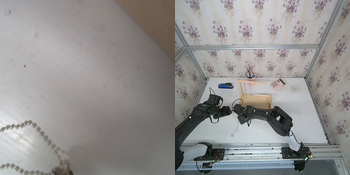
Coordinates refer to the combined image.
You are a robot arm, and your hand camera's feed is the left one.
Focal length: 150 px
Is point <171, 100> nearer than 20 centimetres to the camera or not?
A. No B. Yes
B. Yes
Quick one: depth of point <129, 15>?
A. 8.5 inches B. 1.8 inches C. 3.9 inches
C. 3.9 inches
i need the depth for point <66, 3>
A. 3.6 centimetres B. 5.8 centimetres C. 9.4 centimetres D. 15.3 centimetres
C. 9.4 centimetres
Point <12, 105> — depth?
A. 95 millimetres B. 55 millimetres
A. 95 millimetres
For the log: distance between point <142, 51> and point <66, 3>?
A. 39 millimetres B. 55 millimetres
B. 55 millimetres
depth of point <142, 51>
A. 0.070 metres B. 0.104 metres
B. 0.104 metres
